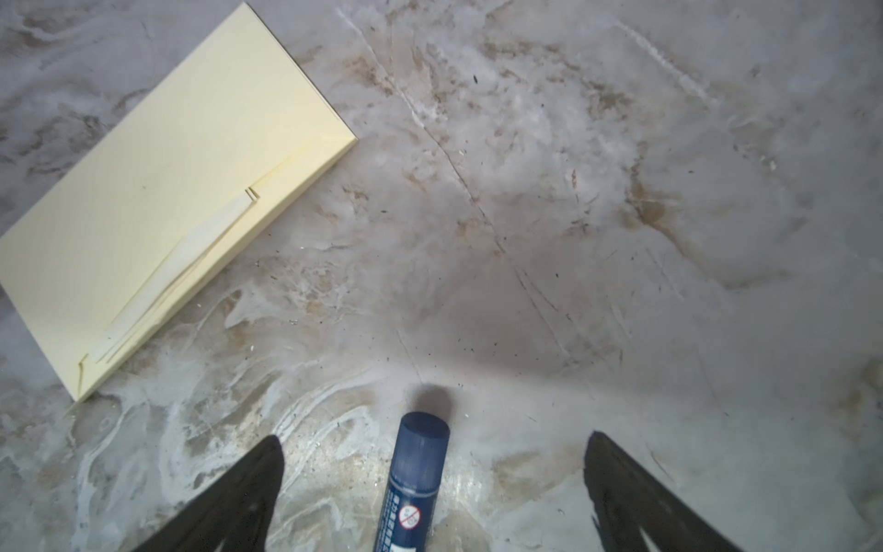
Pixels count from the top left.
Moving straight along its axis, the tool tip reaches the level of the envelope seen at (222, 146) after 137 millimeters.
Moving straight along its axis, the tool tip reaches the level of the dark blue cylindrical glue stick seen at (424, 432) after 37 millimeters.
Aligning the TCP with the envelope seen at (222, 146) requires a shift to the left.
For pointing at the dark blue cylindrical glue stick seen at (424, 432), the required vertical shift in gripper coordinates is down.
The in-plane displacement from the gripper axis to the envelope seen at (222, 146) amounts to 124 millimeters to the left and 67 millimeters up.
